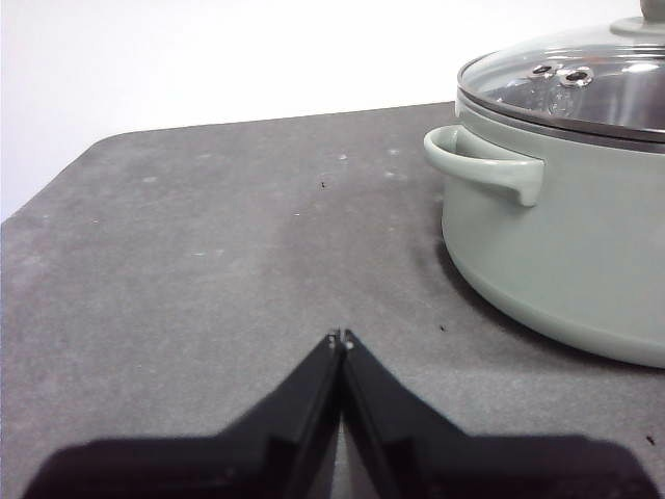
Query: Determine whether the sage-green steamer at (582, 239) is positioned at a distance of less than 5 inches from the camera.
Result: nope
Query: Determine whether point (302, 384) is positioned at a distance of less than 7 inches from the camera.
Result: yep
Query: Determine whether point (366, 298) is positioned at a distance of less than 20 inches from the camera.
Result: yep
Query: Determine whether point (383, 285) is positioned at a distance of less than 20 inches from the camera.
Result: yep
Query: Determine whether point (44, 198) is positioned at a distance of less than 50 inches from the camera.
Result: yep
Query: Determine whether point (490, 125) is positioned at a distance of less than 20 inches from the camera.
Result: yep
